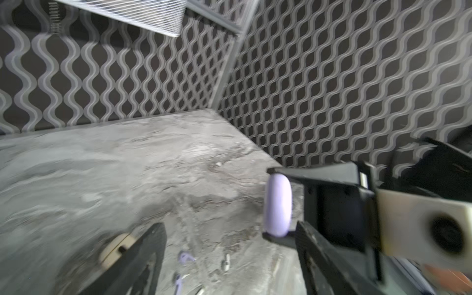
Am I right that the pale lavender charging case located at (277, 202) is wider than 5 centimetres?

no

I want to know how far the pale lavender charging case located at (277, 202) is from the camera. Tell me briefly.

The pale lavender charging case located at (277, 202) sits about 13.4 centimetres away.

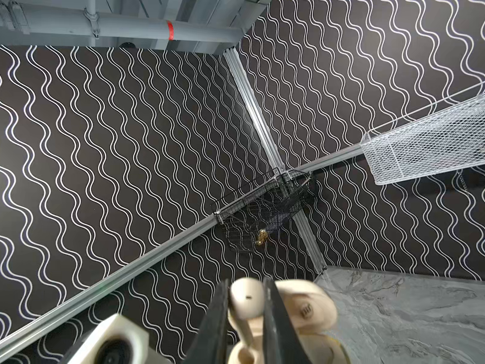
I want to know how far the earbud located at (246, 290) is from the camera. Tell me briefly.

The earbud located at (246, 290) sits about 8.4 centimetres away.

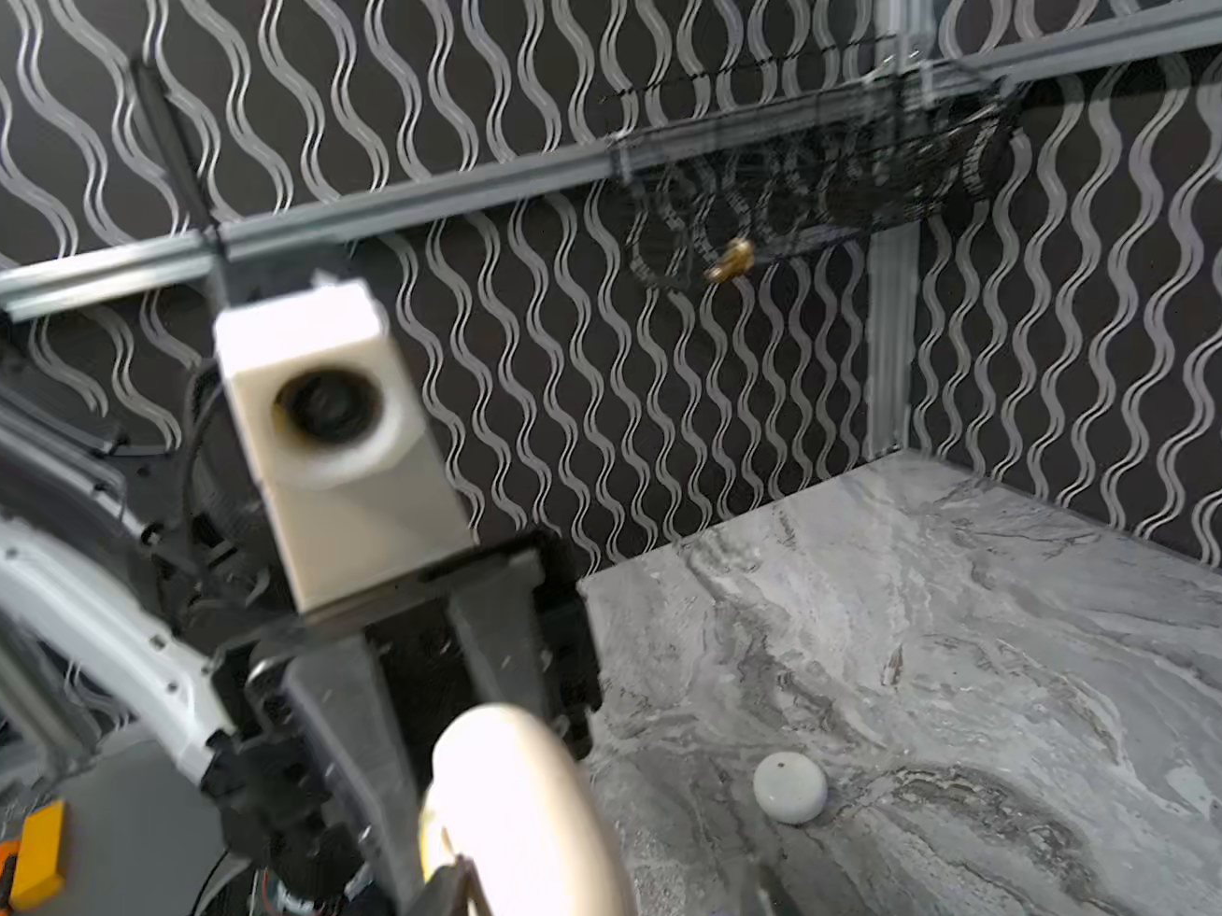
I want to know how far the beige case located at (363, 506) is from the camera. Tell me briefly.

The beige case located at (363, 506) sits about 15.5 centimetres away.

